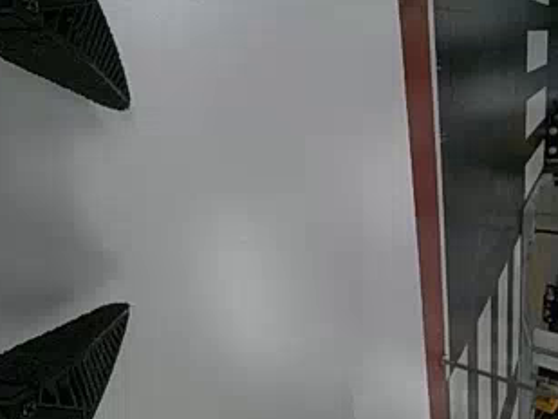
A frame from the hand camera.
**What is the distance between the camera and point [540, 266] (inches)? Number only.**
264.0

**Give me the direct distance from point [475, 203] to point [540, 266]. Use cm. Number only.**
419.0

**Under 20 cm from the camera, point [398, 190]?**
No

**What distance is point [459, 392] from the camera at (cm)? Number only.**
368.7

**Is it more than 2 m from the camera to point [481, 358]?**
Yes

